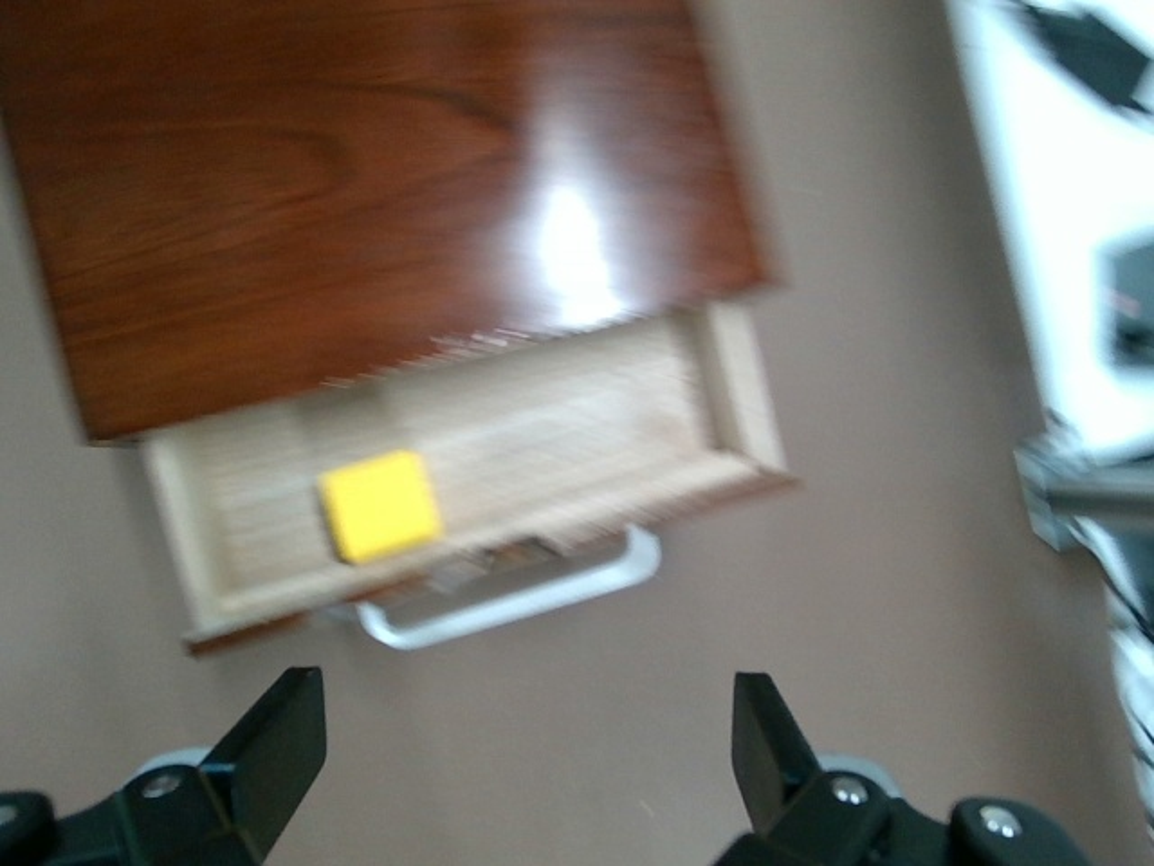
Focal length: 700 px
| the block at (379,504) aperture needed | 60 mm |
